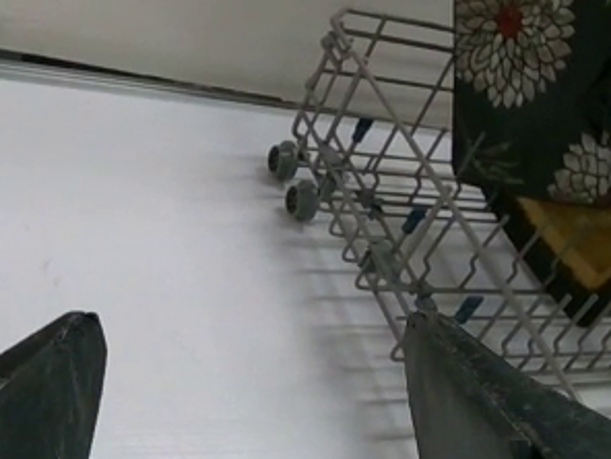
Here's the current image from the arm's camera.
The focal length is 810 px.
1. Camera-to-pixel (197, 402) range, in centimeters? Reply in plain English.
51.7 centimetres or so.
2. Who's farther from the camera here, pixel (535, 230) or pixel (356, 453)? Reply in plain English.
Probably pixel (535, 230).
3. distance camera pixel (65, 133)
Give it in centimeters. Reply in plain English.
66.1 centimetres, roughly.
4. Please determine whether pixel (562, 156) is closer to the camera than pixel (479, 284). Return a boolean.
true
5. How far is pixel (376, 354) from me, looking through this camera, in centimeters? Reply in plain English.
Roughly 61.2 centimetres from the viewpoint.
